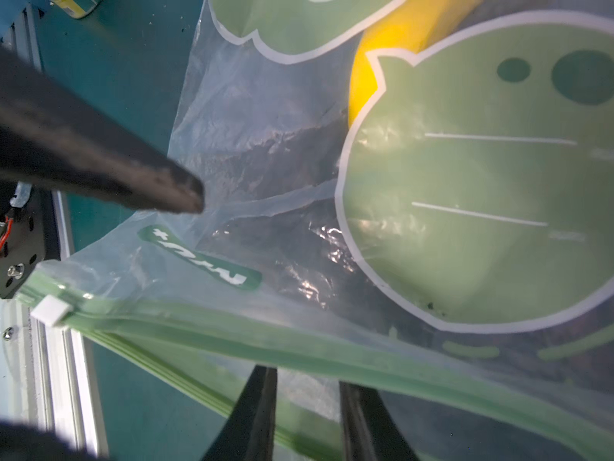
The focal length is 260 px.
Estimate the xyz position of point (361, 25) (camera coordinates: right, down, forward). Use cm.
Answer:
(2.8, -9.9, 13.1)

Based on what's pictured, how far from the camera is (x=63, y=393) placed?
0.192 metres

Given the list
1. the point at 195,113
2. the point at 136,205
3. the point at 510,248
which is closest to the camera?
the point at 136,205

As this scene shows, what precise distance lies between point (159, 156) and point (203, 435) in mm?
158

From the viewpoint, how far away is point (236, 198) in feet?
0.577

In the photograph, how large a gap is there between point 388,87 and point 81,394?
273 mm

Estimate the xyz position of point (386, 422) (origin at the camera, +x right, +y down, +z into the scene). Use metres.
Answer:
(0.019, 0.043, 0.065)

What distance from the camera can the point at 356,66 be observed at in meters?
0.128

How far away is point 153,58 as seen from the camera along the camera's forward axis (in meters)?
0.237

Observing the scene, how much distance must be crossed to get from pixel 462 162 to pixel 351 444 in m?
0.105

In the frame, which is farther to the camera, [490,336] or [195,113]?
[195,113]

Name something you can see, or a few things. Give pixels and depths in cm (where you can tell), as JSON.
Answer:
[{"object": "bag", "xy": [253, 119]}, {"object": "white slider", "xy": [51, 310]}, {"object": "green zip strip", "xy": [332, 351], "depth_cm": 9.4}]

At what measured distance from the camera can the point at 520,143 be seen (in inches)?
4.08

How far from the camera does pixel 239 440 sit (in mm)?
60

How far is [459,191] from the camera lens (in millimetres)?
111

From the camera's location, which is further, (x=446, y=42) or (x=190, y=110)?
(x=190, y=110)

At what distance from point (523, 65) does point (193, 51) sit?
0.231 metres

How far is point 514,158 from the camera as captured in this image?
0.105 metres
